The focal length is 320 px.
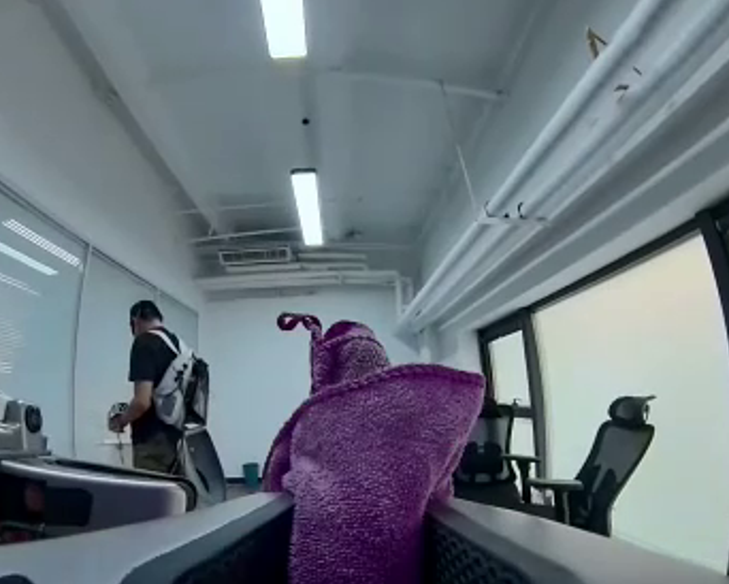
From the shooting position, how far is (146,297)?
2.879 meters

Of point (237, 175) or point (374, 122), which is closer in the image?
point (374, 122)

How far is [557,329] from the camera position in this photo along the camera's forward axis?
2.269m

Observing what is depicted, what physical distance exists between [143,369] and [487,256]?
84.13 inches

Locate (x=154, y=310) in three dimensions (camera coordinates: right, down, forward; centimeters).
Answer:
(-121.8, 7.3, 168.4)

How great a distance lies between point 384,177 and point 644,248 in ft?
8.046

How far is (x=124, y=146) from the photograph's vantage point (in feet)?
8.213

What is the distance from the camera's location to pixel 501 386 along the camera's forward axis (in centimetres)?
307.8

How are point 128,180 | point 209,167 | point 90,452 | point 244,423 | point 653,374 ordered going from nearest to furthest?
point 653,374
point 90,452
point 128,180
point 209,167
point 244,423

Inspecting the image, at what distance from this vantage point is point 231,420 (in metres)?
4.040

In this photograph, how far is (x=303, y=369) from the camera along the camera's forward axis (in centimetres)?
433.8

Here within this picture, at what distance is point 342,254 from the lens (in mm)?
4320

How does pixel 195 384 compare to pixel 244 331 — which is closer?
pixel 195 384

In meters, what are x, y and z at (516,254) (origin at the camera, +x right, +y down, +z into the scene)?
(1.106, -0.294, 2.257)

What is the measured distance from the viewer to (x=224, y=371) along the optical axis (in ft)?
13.908

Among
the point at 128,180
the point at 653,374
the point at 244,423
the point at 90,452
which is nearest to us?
the point at 653,374

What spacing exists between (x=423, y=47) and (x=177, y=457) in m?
2.855

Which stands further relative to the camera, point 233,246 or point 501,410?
point 233,246

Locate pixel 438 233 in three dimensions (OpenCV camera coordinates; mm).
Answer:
(826, -673, 3638)

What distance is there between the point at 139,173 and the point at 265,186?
4.218 ft

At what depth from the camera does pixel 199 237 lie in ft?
13.115

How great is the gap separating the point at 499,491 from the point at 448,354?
82.33 inches

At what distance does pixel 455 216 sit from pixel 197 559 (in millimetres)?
3304
